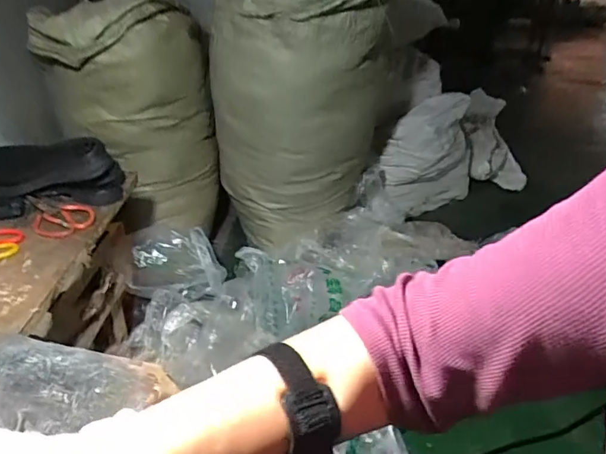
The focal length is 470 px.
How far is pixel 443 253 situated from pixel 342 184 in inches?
15.64

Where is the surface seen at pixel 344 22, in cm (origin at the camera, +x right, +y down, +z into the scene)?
(9.2, -45.5, 105.5)

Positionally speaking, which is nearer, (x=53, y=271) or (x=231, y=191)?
(x=53, y=271)

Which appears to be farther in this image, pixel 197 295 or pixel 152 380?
pixel 197 295

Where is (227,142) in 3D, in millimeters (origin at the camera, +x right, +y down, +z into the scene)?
(-236, -263, 1470)

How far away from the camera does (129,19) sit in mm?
1165

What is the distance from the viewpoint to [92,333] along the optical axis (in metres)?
1.016

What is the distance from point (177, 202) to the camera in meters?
1.524

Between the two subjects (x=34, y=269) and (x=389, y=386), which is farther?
(x=34, y=269)

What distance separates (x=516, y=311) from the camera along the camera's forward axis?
0.263 metres

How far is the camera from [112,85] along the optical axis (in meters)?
1.237

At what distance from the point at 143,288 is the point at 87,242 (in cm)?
44.0

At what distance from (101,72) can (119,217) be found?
476mm

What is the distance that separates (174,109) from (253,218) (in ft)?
1.461

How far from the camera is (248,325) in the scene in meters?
1.278

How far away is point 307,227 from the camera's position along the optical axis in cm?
157.8

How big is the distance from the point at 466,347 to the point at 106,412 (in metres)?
0.397

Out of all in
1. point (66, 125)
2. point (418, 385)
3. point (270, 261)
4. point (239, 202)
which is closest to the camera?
point (418, 385)

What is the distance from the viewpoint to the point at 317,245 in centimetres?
154.8

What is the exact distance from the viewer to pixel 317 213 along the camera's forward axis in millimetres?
1576

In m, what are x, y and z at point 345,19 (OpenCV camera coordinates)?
(0.094, -0.457, 1.047)

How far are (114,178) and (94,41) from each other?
0.358m

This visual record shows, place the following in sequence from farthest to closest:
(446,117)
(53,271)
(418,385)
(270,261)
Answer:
(446,117), (270,261), (53,271), (418,385)
